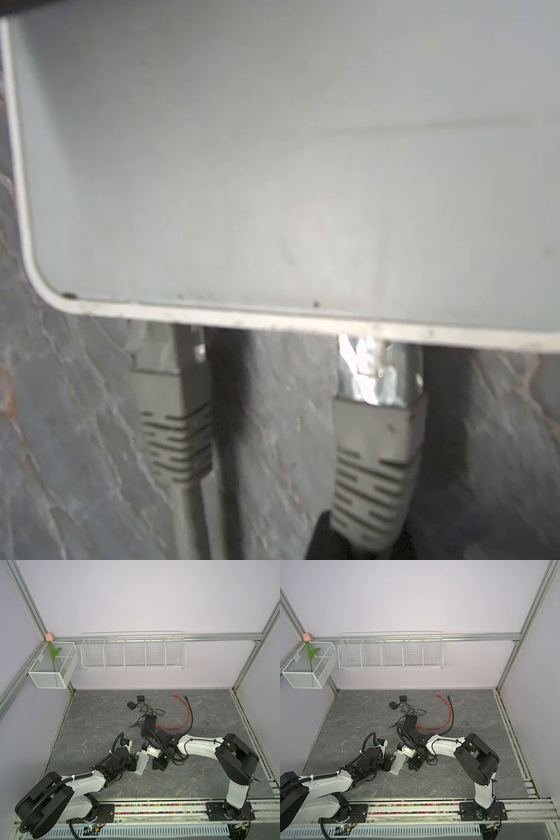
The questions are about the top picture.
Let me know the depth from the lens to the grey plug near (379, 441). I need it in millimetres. The camera is 80 millimetres from the grey plug near (379, 441).
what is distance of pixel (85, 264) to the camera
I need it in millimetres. I'd estimate 95 millimetres.
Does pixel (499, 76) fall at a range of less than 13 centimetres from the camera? yep
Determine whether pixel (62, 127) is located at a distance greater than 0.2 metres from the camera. nope
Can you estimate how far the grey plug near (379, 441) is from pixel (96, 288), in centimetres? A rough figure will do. Looks like 5 centimetres.
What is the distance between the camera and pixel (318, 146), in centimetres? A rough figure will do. It's roughly 7 centimetres from the lens.
